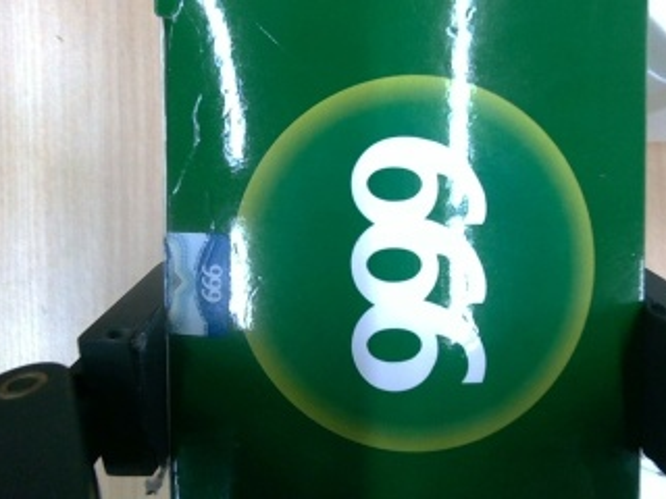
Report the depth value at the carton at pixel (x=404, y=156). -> Around 2.4in.
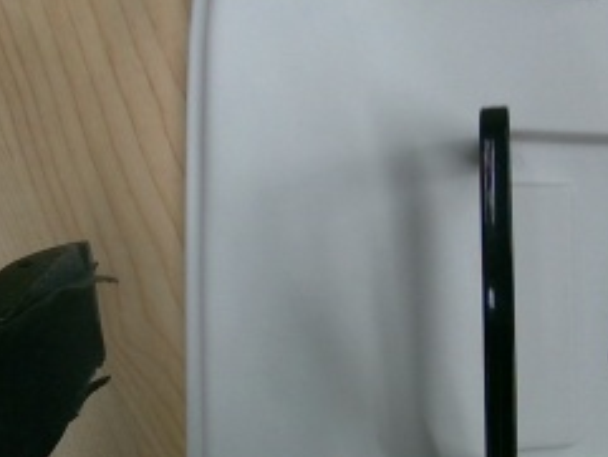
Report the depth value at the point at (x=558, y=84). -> Around 6.5in.
